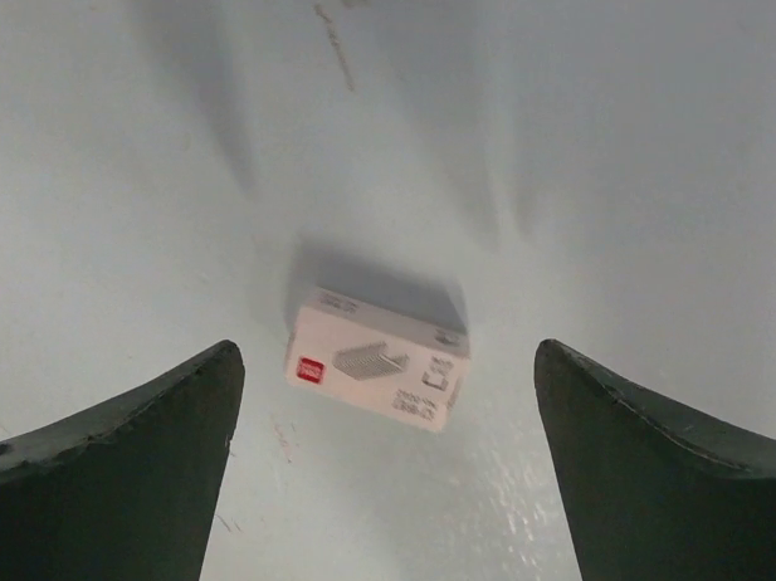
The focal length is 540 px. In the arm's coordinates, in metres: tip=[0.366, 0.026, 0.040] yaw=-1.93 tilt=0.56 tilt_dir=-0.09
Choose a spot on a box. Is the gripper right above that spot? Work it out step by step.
Box: at (370, 356)
Where the gripper would land: (403, 302)
Gap right in the picture ~ -0.008 m
Gap up in the picture ~ -0.013 m
Picture right, in the arm's axes = (cos(yaw), sin(yaw)) = (cos(-1.93), sin(-1.93)) = (-0.352, -0.936)
Picture up, in the arm's axes = (-sin(yaw), cos(yaw)) = (0.936, -0.352)
Move = gap right * picture right + gap up * picture up = -0.008 * (-0.352, -0.936) + (-0.013) * (0.936, -0.352) = (-0.009, 0.012) m
Goal = tip + move = (0.366, 0.026) + (-0.009, 0.012) = (0.357, 0.038) m
Distance to move = sqrt((-0.009)**2 + 0.012**2) = 0.015 m
Lined up (within 0.02 m)? 0.015 < 0.02, so yes
